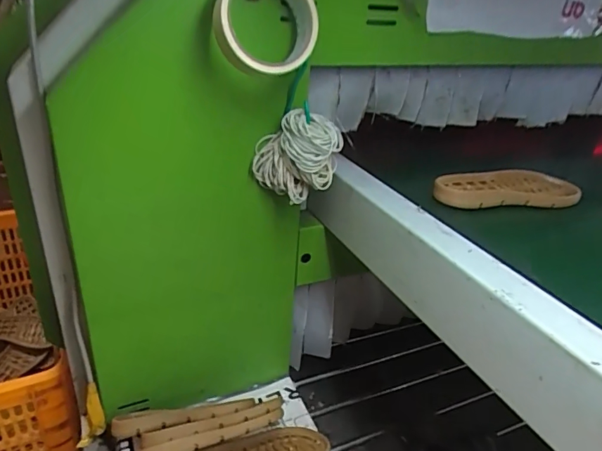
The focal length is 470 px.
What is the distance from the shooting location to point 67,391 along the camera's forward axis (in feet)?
2.42

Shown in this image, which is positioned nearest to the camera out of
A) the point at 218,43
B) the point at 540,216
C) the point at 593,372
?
the point at 593,372

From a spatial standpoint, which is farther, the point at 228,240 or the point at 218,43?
the point at 228,240

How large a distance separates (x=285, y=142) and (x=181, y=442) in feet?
1.21

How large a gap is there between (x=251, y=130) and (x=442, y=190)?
22.6 centimetres

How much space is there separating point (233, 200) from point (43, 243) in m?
0.25

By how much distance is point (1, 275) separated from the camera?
124.6 cm

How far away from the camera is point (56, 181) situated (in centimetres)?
48.6

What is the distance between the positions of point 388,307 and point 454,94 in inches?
13.98

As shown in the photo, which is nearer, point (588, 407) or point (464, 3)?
point (588, 407)

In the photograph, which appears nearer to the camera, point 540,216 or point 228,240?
point 540,216

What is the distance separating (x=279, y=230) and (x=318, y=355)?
0.760 ft

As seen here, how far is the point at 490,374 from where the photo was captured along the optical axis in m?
0.36

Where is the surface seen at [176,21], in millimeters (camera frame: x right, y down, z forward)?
(-126, -208, 475)

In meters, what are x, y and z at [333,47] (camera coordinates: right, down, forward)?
(0.044, -0.238, 0.624)

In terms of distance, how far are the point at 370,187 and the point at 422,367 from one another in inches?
15.58

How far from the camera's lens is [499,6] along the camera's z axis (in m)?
0.61

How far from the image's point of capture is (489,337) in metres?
0.37

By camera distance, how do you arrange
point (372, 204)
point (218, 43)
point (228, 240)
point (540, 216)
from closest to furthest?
1. point (218, 43)
2. point (372, 204)
3. point (540, 216)
4. point (228, 240)

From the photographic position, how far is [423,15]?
46.8 centimetres

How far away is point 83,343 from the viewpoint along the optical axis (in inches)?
22.38

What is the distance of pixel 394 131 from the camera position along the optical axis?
662 millimetres

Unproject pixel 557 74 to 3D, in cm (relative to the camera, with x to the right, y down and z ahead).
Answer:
(38.3, -22.6, 69.8)
